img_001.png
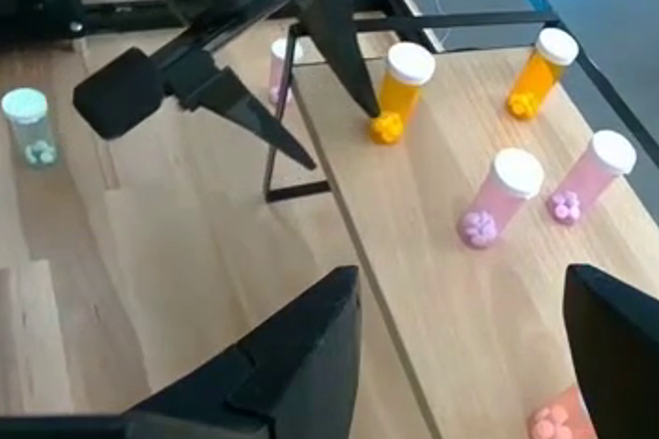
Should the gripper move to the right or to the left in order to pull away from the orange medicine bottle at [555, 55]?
Left
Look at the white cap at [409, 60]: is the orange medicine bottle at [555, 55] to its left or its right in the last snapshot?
Right
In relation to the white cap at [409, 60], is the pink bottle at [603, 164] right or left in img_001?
Right
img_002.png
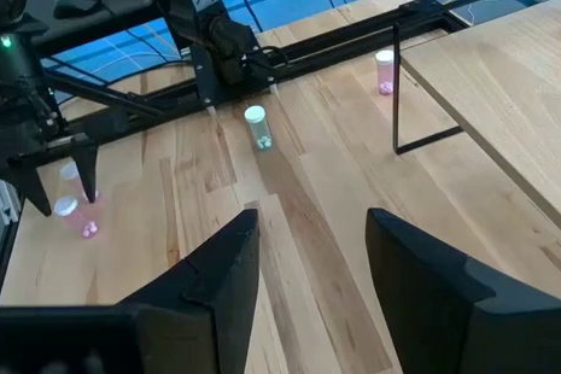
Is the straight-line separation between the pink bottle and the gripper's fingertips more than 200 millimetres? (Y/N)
Y
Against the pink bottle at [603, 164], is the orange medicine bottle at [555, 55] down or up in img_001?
Up
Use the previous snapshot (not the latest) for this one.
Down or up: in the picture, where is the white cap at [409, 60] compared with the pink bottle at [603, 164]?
Up
